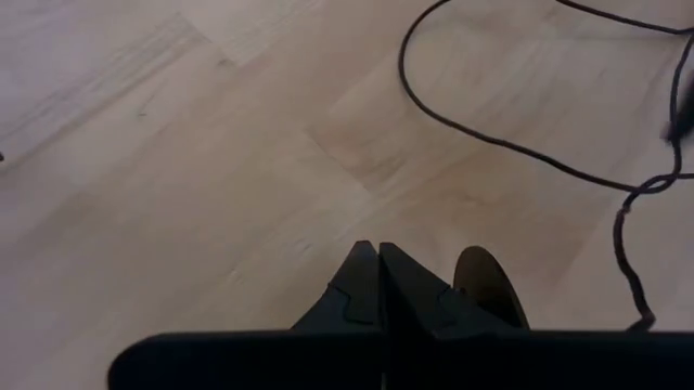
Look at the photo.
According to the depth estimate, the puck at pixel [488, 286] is 11.3 cm from the camera.
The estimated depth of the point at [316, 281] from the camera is 14.2 cm.
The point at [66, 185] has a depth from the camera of 14.0 cm.
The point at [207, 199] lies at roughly 14.6 cm from the camera.
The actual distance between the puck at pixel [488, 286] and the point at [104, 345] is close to 13.8 cm.
